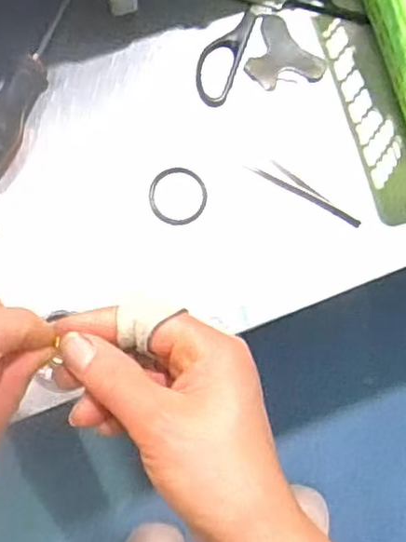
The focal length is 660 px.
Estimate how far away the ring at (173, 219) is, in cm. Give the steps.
Edges: (147, 196), (208, 196)
True span ≈ 4.3 cm
Span in the image = 208 − 147 = 61 px
Distance = focal length × true span / span in the image = 660 × 4.3 / 61 = 46.5 cm
